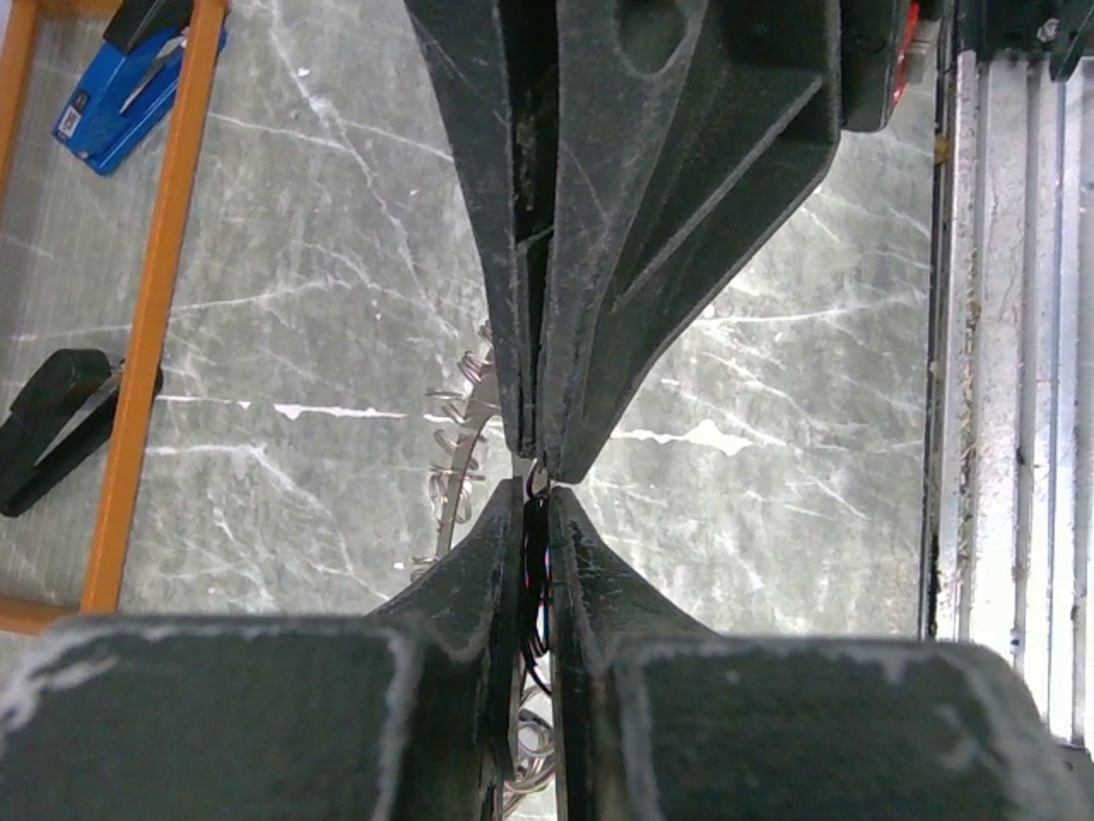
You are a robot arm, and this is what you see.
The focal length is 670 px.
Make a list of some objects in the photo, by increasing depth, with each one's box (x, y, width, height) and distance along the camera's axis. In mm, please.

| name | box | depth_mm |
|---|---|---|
| orange wooden frame | [0, 0, 227, 635] | 461 |
| blue stapler | [53, 0, 140, 176] | 496 |

